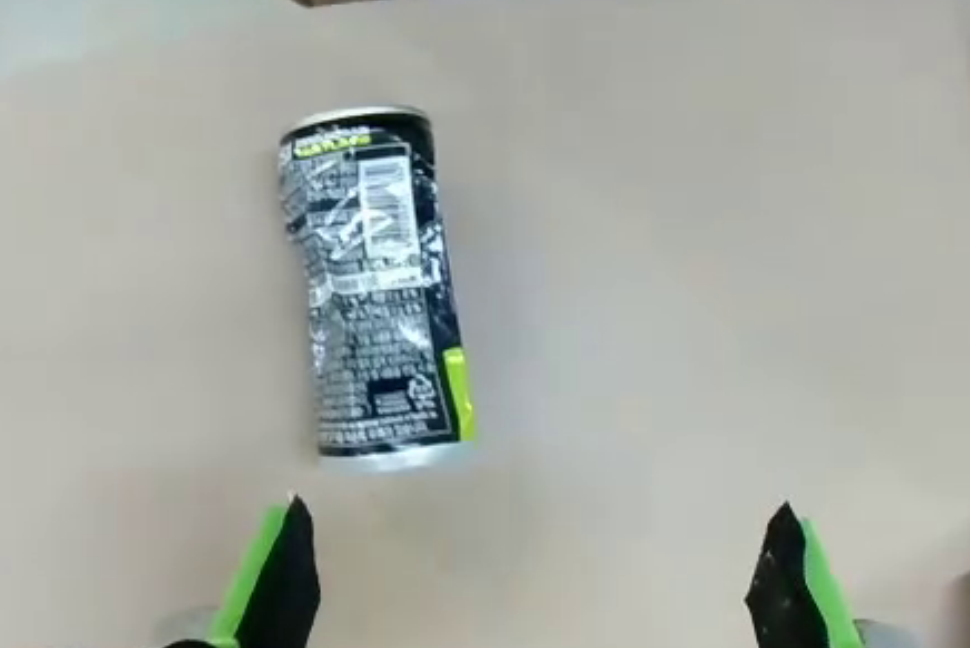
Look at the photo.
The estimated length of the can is 112 mm.
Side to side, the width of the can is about 45 mm.
